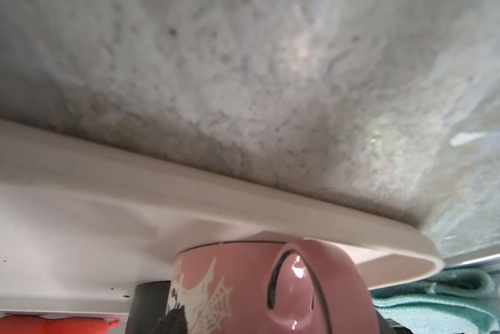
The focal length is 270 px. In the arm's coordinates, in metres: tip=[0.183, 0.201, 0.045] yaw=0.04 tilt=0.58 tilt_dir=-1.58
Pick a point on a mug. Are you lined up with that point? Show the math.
Mug: pixel (266, 326)
Going straight down, the gripper lands at: (269, 289)
Gap right in the image: about -0.001 m
Gap up in the image: about 0.004 m
Image right, in the arm's axes = (cos(yaw), sin(yaw)) = (cos(0.04), sin(0.04)) = (0.999, 0.040)
Image up, in the arm's axes = (-sin(yaw), cos(yaw)) = (-0.040, 0.999)
Move = gap right * image right + gap up * image up = -0.001 * (0.999, 0.040) + 0.004 * (-0.040, 0.999) = (-0.001, 0.004) m
Target = tip + move = (0.183, 0.201) + (-0.001, 0.004) = (0.182, 0.205) m
Distance to move = sqrt((-0.001)^2 + 0.004^2) = 0.004 m
Lined up (within 0.02 m)? 0.004 < 0.02, so yes
